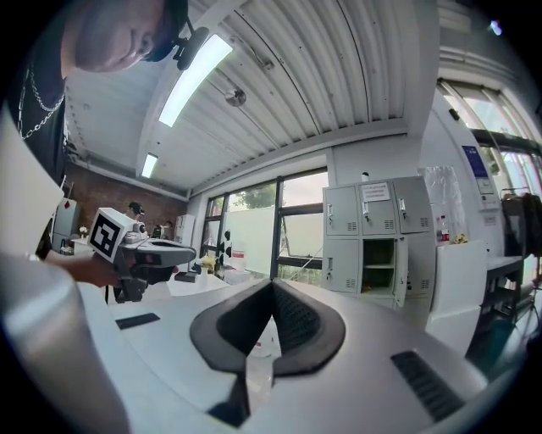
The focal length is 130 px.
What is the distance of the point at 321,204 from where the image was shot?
185.9cm

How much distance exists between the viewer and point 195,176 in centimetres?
318.9

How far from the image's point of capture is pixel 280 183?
2.369 metres

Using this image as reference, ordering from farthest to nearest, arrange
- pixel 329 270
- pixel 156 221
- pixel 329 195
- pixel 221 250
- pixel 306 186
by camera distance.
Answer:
pixel 156 221 → pixel 221 250 → pixel 306 186 → pixel 329 195 → pixel 329 270

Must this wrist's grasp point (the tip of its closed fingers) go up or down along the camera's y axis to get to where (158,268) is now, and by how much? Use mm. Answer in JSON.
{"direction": "down", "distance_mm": 49}

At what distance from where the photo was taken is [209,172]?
9.792 feet

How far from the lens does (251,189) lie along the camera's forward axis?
9.478ft

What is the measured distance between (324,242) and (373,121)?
5.880 ft

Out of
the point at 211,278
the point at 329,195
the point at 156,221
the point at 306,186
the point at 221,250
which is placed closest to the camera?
the point at 329,195

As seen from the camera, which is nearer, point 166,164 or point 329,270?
point 329,270

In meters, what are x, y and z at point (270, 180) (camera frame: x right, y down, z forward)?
(-0.035, -0.757, 2.584)

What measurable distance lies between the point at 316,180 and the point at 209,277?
7.496ft

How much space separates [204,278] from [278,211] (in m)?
1.527

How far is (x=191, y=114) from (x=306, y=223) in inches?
95.56

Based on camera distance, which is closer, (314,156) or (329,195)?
(329,195)

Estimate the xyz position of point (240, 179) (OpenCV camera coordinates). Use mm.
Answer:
(-703, -818, 2688)

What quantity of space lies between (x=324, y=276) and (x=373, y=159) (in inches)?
59.86

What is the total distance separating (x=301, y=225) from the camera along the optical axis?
2.078 m

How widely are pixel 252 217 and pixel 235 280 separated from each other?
4.403ft

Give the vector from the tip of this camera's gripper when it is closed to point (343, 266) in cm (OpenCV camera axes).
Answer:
(57.3, 34.4, 80.0)

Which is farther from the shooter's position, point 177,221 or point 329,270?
point 177,221

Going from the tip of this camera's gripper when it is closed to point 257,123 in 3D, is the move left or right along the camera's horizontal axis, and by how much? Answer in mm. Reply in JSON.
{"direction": "left", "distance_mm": 201}

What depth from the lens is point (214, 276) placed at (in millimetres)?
1763

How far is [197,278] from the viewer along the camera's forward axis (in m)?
1.424

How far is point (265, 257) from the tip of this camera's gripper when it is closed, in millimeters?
2292

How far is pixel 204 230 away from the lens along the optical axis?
3665 mm

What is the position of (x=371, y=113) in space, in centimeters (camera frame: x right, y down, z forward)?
(128.1, -134.1, 113.2)
